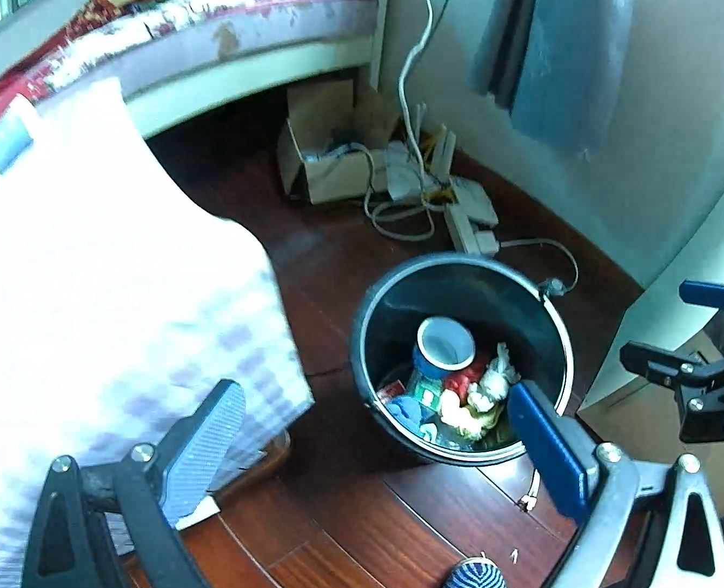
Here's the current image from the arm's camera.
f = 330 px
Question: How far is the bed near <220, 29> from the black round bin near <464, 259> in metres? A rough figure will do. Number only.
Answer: 0.63

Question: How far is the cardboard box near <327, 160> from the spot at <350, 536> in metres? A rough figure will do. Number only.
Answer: 0.73

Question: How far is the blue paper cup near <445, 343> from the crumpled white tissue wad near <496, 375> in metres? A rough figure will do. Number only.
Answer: 0.09

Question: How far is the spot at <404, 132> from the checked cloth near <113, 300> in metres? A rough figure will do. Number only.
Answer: 0.98

